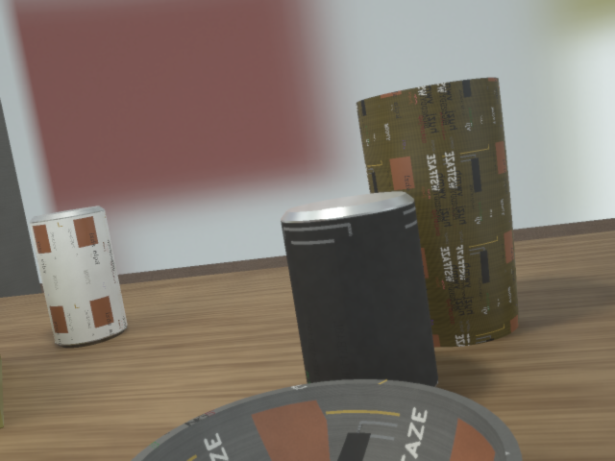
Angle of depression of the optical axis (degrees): 7
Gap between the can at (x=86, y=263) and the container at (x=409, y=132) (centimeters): 26.1
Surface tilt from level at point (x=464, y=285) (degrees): 87
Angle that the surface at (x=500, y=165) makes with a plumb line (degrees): 1
